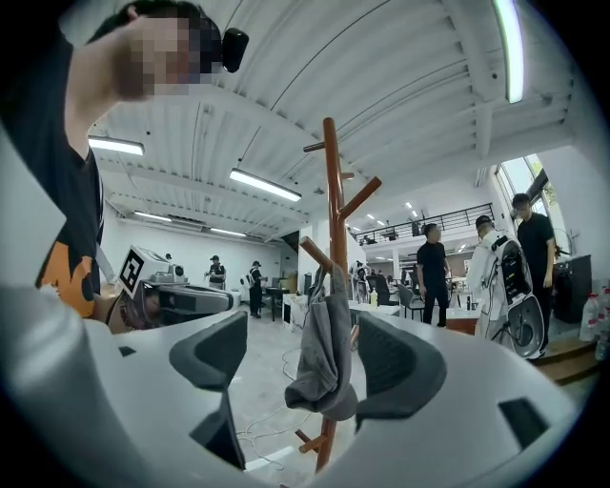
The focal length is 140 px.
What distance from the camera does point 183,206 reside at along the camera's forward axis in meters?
3.251

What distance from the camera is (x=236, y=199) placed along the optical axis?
277.2 cm

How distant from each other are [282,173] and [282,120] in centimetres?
100.6

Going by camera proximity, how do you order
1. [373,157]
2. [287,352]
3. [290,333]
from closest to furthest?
[373,157] → [287,352] → [290,333]

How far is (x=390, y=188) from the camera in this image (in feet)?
7.349

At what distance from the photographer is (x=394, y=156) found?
5.602 ft

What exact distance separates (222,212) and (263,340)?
135.67 inches

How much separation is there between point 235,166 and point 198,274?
12.426 feet

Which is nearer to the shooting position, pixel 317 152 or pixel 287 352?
pixel 317 152

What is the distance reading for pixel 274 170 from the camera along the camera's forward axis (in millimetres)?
2166

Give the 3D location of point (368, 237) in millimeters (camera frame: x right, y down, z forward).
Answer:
(2476, -164, 5342)

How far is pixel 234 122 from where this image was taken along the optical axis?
1266mm

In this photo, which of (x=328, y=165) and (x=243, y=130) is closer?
(x=328, y=165)

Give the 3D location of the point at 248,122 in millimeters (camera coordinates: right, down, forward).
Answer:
(-644, -1361, 1296)

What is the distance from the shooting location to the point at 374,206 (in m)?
2.724

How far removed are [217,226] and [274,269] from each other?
2.385 m

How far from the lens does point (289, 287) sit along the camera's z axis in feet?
13.438
